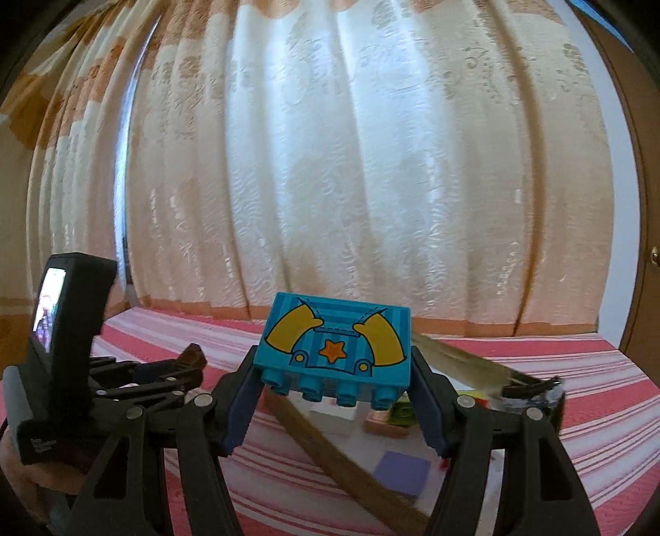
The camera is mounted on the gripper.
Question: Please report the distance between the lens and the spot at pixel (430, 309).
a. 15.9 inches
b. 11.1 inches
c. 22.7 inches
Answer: a

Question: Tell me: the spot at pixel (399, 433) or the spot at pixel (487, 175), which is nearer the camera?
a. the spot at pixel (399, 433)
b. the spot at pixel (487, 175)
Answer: a

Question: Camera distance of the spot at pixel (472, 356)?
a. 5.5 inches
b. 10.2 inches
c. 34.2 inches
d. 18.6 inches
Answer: b

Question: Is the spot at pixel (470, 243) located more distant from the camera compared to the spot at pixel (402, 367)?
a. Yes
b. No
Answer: a

